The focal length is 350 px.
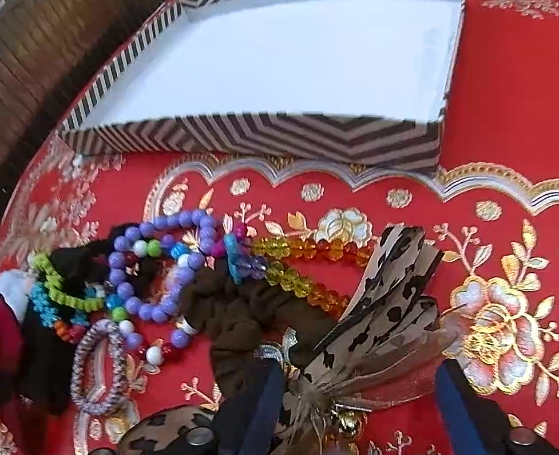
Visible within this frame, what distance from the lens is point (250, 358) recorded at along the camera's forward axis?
0.137 metres

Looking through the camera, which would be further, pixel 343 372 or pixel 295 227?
pixel 295 227

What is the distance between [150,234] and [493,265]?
0.182 m

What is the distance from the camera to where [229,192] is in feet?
0.677

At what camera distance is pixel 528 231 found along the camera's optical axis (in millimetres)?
133

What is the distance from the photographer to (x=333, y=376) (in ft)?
0.389

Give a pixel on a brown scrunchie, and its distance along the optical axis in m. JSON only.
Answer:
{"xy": [246, 318], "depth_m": 0.142}

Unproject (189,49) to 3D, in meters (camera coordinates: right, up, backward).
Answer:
(-0.105, 0.193, -0.341)

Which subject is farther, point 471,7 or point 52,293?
point 471,7

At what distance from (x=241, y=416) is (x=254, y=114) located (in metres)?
0.140

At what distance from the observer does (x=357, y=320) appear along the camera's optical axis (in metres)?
0.116

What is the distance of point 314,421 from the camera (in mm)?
117

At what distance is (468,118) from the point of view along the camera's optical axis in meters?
0.177

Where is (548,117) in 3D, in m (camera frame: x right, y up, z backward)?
(0.155, 0.074, -0.160)

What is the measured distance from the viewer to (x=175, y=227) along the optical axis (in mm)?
204

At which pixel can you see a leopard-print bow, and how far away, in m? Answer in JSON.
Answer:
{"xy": [378, 323], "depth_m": 0.119}

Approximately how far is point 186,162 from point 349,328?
0.554 feet

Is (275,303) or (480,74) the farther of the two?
(480,74)

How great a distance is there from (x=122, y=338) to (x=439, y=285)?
16.1cm
